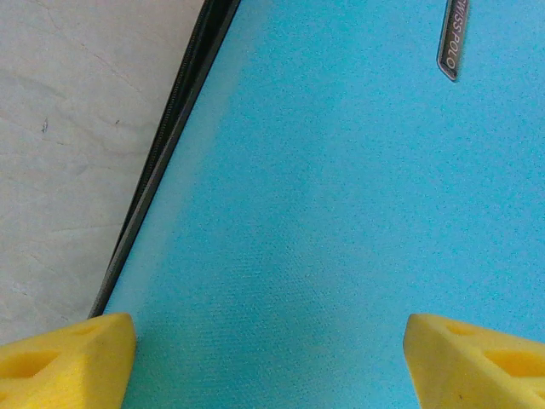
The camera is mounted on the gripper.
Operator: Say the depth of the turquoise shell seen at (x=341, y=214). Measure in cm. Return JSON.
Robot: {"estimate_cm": 12.1}
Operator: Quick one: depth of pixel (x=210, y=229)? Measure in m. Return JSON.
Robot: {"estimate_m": 0.105}
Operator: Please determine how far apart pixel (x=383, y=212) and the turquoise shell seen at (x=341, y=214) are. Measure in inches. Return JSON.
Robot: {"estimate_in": 0.8}
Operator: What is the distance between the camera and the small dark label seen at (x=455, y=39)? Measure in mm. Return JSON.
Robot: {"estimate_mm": 163}
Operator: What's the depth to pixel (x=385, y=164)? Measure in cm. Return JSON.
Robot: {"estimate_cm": 13.4}
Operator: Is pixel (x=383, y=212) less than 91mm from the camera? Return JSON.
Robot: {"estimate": false}
